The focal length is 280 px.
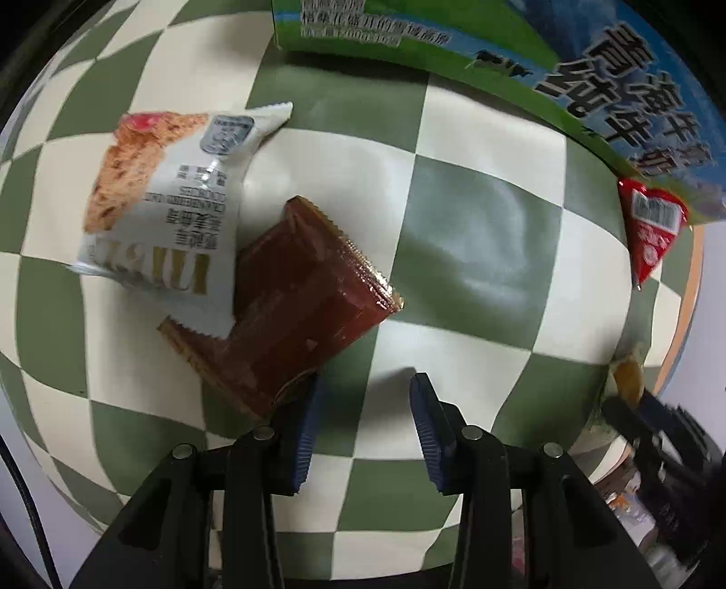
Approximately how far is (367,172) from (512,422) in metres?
0.13

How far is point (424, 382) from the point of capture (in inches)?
3.98

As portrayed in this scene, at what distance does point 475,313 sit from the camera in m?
0.10

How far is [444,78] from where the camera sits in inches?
3.30

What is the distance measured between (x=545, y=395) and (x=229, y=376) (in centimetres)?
14.5

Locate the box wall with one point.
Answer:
[590,68]

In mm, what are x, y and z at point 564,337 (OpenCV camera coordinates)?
(97, 16, 108)

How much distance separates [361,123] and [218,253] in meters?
0.07

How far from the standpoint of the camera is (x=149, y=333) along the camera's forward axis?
0.322 feet

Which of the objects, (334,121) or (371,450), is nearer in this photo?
(334,121)

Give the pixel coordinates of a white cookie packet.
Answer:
(164, 195)

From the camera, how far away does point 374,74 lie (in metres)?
0.08

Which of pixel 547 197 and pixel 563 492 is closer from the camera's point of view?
pixel 563 492

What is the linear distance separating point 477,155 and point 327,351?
9.4cm

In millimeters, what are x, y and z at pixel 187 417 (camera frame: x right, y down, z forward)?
(-83, 53, 106)

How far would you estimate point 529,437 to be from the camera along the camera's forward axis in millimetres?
120

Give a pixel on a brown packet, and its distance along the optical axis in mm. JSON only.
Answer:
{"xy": [295, 308], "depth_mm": 91}

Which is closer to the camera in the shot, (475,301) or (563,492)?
(563,492)

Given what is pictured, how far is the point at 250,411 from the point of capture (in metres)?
0.10

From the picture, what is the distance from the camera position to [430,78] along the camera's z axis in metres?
0.08
